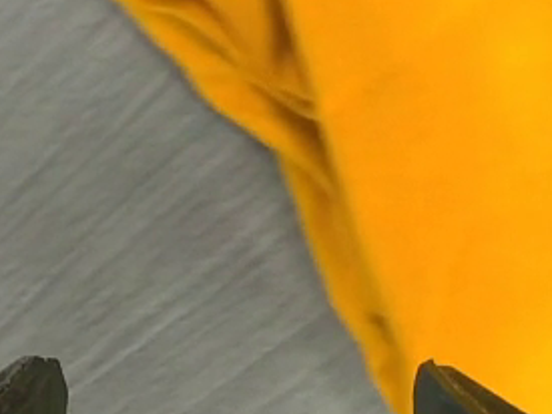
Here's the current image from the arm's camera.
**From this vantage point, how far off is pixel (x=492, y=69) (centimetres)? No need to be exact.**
17

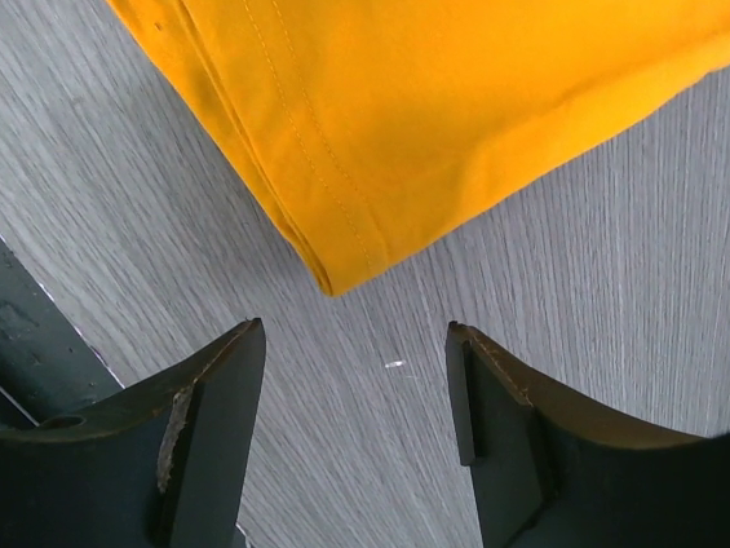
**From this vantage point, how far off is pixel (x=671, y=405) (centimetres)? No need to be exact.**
28

